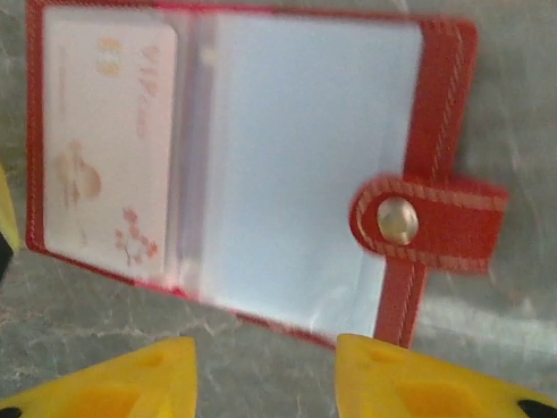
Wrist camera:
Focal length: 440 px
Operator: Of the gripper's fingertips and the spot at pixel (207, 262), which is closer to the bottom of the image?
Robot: the gripper's fingertips
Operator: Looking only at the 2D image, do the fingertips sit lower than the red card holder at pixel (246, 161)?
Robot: yes
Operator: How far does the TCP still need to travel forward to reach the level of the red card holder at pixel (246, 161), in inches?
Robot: around 2.5 in
